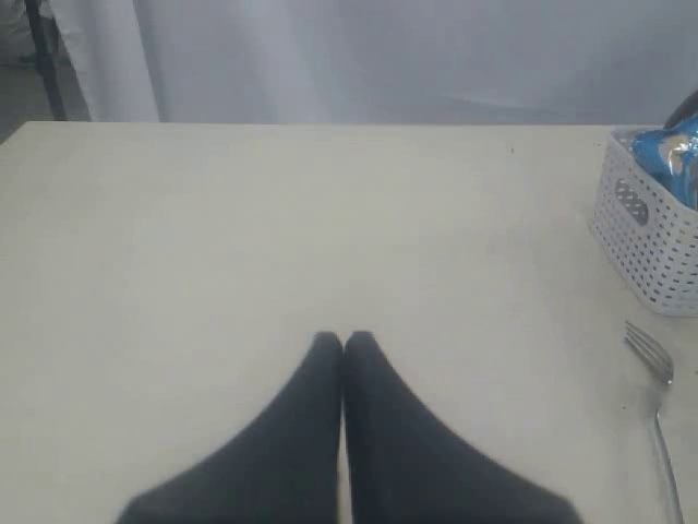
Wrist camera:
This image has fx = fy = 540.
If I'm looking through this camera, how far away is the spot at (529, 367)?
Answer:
Somewhere near 14.3 inches.
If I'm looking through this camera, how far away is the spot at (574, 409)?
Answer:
Somewhere near 13.2 inches.
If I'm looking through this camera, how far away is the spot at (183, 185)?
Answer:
Somewhere near 22.3 inches.
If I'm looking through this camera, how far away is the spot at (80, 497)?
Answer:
Somewhere near 11.2 inches.
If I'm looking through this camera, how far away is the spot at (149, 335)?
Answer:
Somewhere near 15.1 inches.
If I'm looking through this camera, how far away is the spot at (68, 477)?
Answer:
Somewhere near 11.6 inches.
